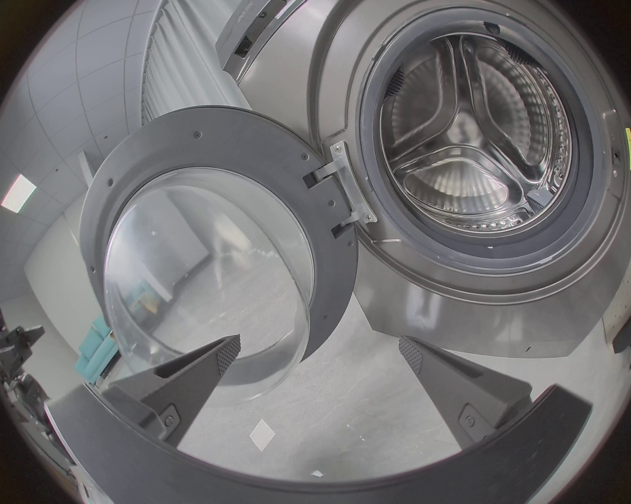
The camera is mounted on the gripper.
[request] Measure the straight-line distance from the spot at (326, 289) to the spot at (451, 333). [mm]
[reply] That's roughly 303 mm.
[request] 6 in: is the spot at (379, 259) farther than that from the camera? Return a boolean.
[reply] True
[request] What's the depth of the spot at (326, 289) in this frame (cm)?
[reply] Estimated at 25.2 cm.
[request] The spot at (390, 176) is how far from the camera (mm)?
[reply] The depth is 219 mm.
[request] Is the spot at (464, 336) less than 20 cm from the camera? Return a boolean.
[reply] False
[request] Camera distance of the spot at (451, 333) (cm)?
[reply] I'd say 28.7 cm.
